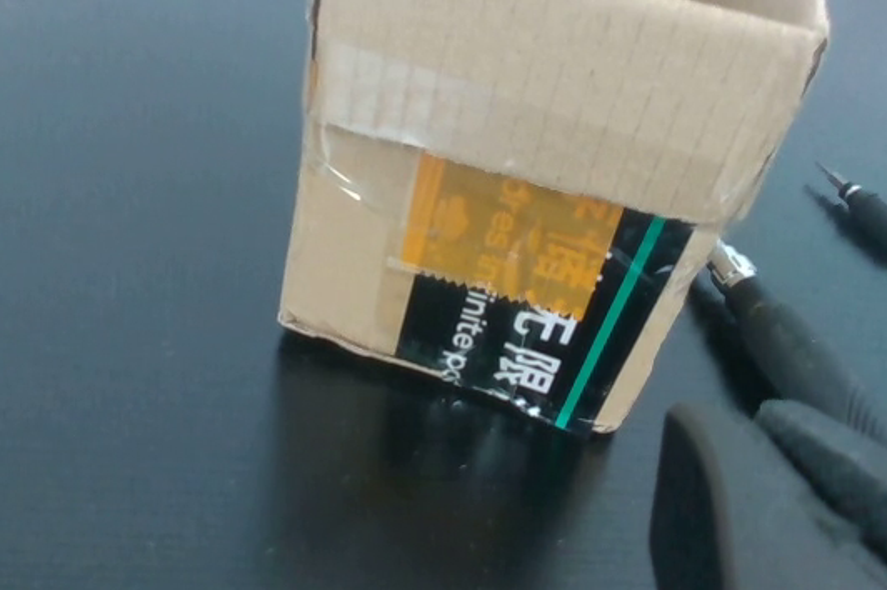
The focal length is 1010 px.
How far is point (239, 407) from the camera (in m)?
0.279
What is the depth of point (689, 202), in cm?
23.0
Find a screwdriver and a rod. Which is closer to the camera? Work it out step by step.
Screwdriver: at (804, 350), depth ≈ 30.1 cm
Rod: at (864, 209), depth ≈ 38.1 cm
Comparison: 30.1 < 38.1
Closer: screwdriver
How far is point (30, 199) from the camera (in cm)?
33.5
